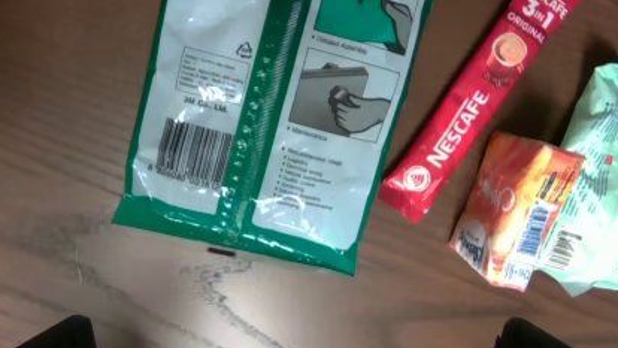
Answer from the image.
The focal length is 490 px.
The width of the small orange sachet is 0.046 m.
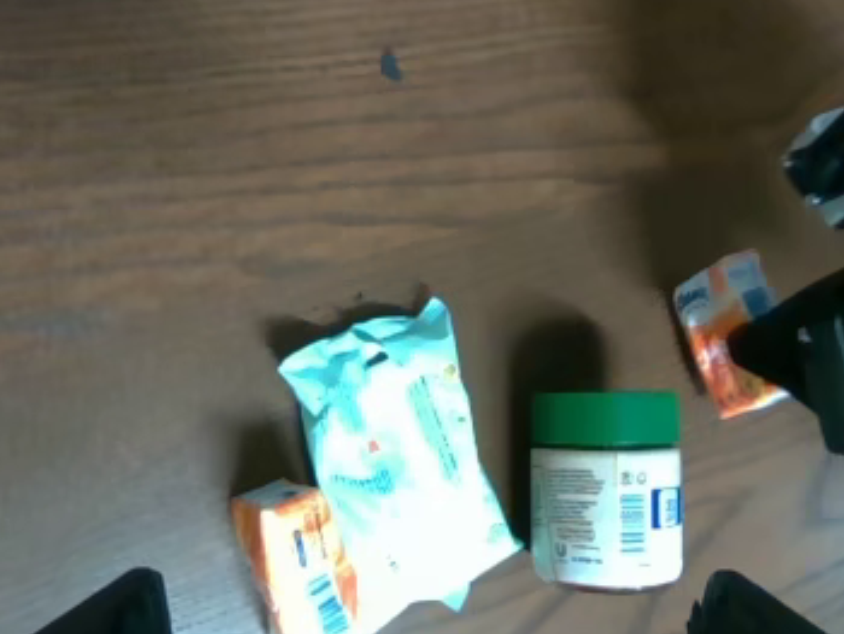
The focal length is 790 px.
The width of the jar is 0.064 m.
